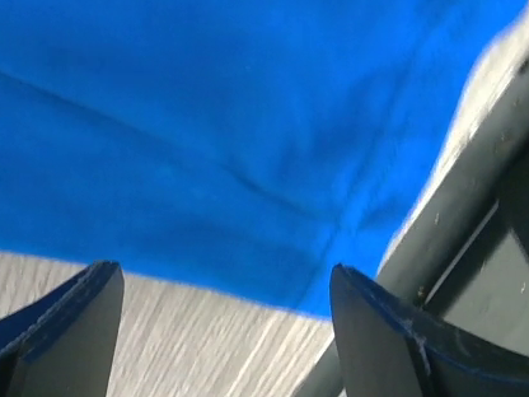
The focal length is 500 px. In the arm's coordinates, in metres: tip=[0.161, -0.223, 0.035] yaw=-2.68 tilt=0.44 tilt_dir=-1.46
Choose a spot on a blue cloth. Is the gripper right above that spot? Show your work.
Blue cloth: pixel (202, 94)
Going straight down, the gripper lands at: (215, 236)
Offset right in the image ~ -0.004 m
Offset up in the image ~ 0.049 m
Image right, in the arm's axes = (cos(yaw), sin(yaw)) = (cos(-2.68), sin(-2.68)) = (-0.895, -0.445)
Image up, in the arm's axes = (-sin(yaw), cos(yaw)) = (0.445, -0.895)
Move = offset right * image right + offset up * image up = -0.004 * (-0.895, -0.445) + 0.049 * (0.445, -0.895) = (0.025, -0.042) m
Target = tip + move = (0.161, -0.223) + (0.025, -0.042) = (0.186, -0.265) m
Distance to move = sqrt(0.025**2 + (-0.042)**2) = 0.049 m
Lined up (within 0.02 m)? 0.049 >= 0.02, so no
